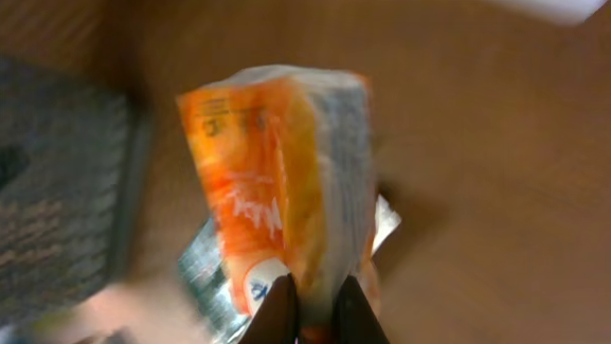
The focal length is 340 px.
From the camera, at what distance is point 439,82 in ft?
0.91

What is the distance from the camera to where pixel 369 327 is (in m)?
0.07

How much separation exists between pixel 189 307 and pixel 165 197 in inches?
5.96

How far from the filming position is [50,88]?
0.46 meters

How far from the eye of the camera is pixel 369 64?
0.32 metres

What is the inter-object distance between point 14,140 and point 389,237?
1.517 ft

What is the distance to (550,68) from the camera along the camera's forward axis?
235 millimetres

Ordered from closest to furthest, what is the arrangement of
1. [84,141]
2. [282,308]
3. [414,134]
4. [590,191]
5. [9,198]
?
[282,308] < [590,191] < [414,134] < [9,198] < [84,141]

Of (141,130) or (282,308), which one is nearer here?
(282,308)

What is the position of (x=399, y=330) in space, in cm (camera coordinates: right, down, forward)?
(7.8, 13.2, 28.4)

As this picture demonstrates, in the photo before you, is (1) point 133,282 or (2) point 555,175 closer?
(2) point 555,175

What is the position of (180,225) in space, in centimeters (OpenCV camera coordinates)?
(-16.6, 7.2, 46.0)

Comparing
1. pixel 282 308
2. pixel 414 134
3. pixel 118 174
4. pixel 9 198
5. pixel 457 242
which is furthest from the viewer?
pixel 118 174

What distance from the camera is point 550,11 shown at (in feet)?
0.78

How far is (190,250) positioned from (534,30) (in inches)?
16.22

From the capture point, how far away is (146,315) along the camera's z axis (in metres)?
0.49

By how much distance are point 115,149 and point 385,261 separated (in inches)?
17.45

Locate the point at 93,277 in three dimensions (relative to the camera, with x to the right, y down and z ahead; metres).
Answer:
(-0.339, 0.170, 0.552)

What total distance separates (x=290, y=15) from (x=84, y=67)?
19.60 inches

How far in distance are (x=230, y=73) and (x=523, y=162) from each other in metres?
0.33

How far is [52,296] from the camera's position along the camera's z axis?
51.4 centimetres

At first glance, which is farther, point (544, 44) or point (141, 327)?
point (141, 327)

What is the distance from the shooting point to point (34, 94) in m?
0.44
